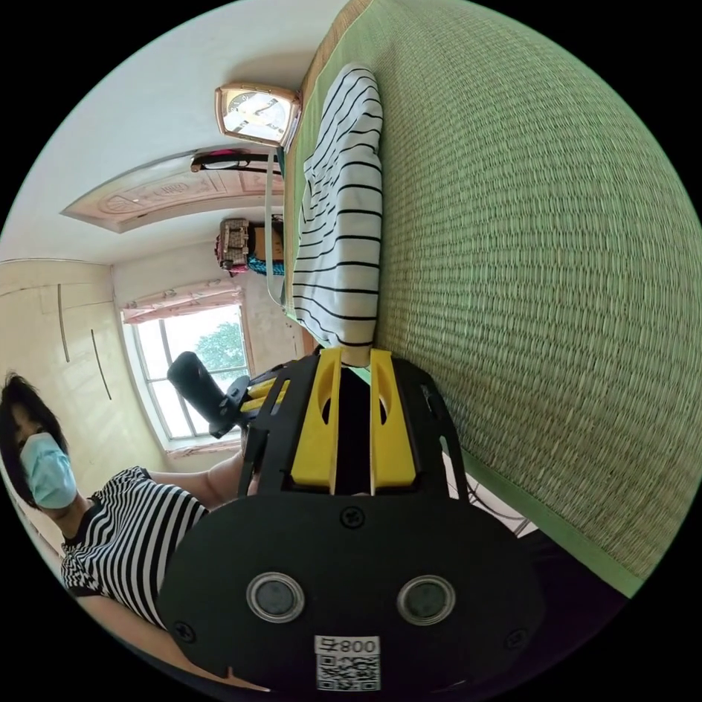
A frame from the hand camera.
Could you work out the distance between the surface at 470,355 and the surface at 517,485? 0.09 metres.
How much distance separates the camera from the surface at 238,240? 1.89 metres.
At what distance from the camera does the surface at 288,335 appear? 3.17 metres.
Work out how far the surface at 265,345 is from the surface at 220,327. 0.76 metres.
Estimate the camera's range to the surface at 220,327. 2.79 metres.
Let me check the distance from the surface at 288,335 to the surface at 194,300. 1.52 metres.
